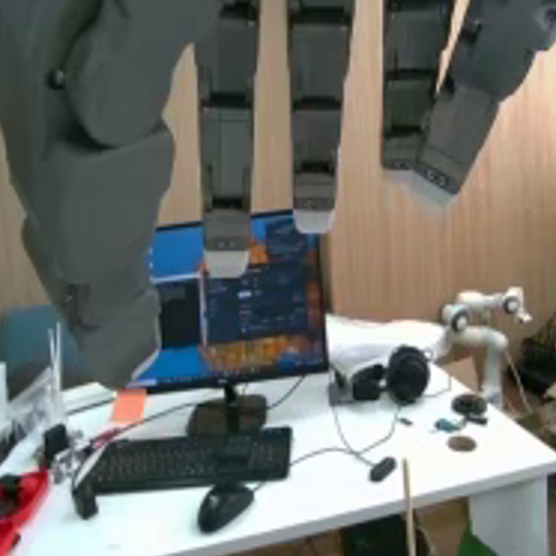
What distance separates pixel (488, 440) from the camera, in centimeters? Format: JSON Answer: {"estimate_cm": 85.2}
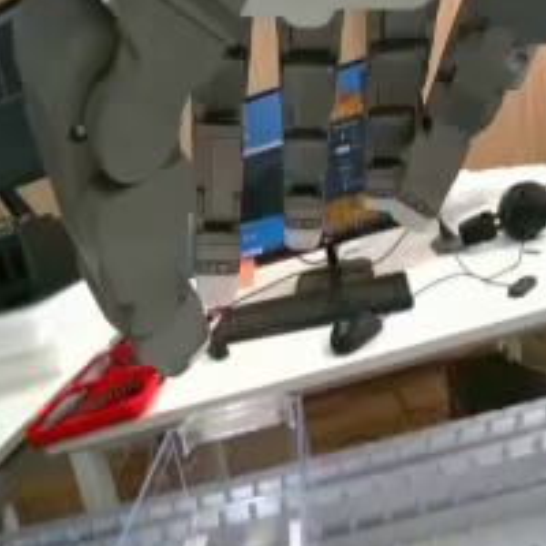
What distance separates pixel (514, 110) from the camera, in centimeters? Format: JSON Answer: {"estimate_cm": 232.5}
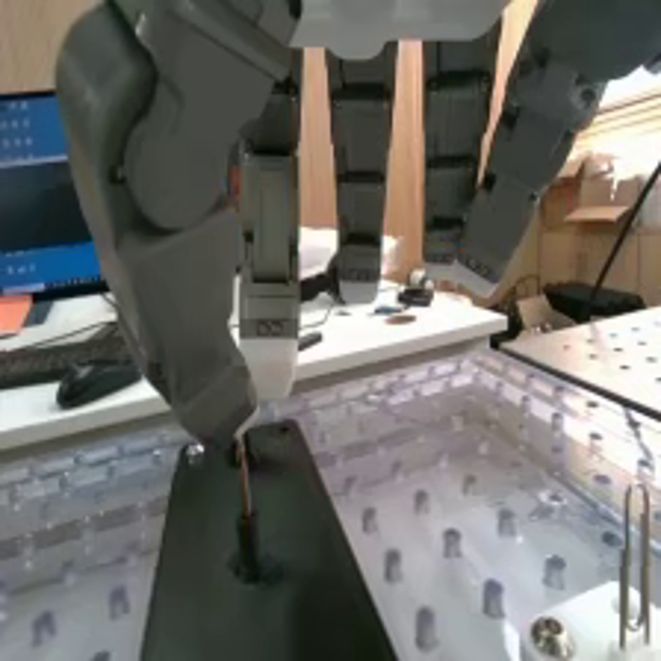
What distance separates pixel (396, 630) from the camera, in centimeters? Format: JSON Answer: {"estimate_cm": 12.6}
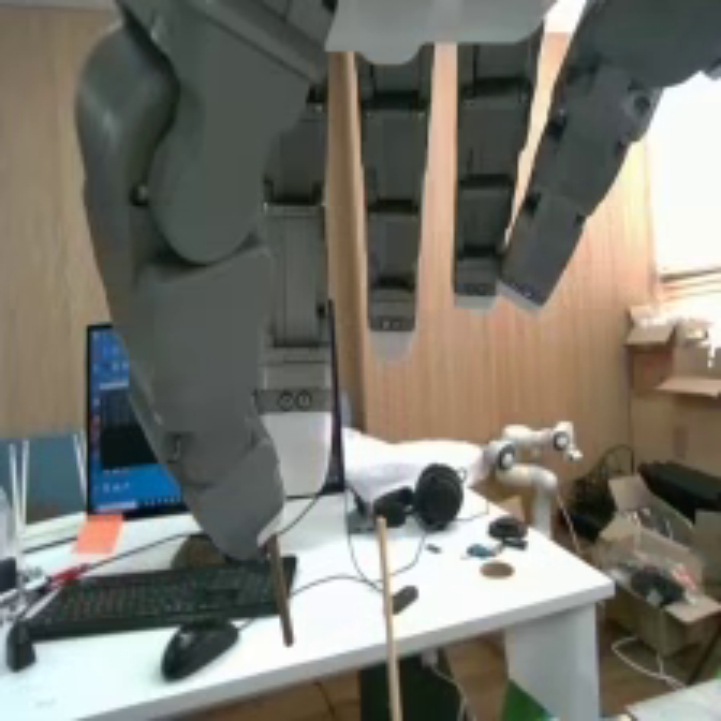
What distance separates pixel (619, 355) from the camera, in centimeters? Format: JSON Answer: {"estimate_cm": 311.6}
